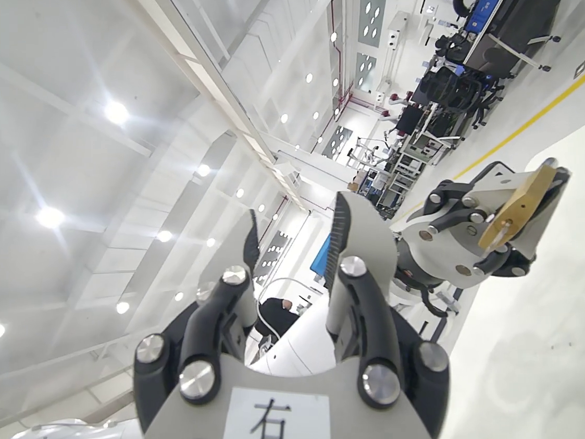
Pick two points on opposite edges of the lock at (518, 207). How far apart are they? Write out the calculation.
True span ≈ 1.4 cm
Endpoints: (508, 200), (530, 216)
Apparent span = √((530 − 508)² + (216 − 200)²) = 27 px
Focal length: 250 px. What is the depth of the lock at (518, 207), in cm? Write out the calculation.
Depth = focal length × true span ÷ apparent span = 250 × 1.4 ÷ 27 = 13.0 cm
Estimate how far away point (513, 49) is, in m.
2.500
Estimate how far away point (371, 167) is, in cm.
589.7
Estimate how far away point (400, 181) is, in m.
5.704
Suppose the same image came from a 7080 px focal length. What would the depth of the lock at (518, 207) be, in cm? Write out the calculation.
Depth = focal length × true span ÷ apparent span = 7080 × 1.4 ÷ 27 = 367.1 cm
